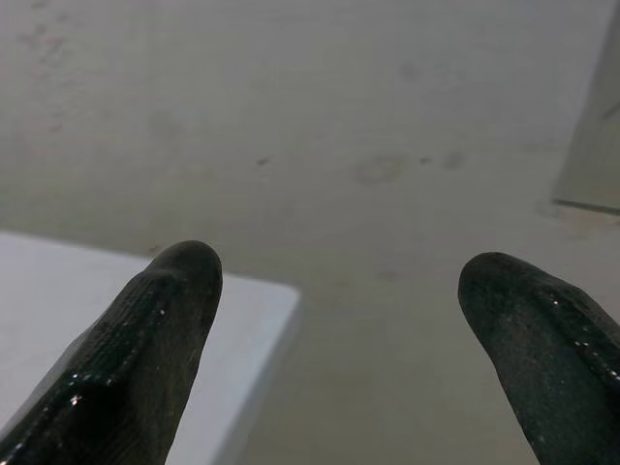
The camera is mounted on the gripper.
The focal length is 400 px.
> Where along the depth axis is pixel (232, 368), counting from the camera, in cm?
It's roughly 33.1 cm from the lens.
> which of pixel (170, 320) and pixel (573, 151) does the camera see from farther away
Probably pixel (573, 151).
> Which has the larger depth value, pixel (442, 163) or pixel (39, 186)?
Probably pixel (39, 186).
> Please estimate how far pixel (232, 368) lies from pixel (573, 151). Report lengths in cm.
Best guess: 50.8 cm.
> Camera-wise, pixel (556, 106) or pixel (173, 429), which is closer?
Pixel (173, 429), it seems.
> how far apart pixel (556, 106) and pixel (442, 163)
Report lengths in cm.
I'd say 15.8 cm.
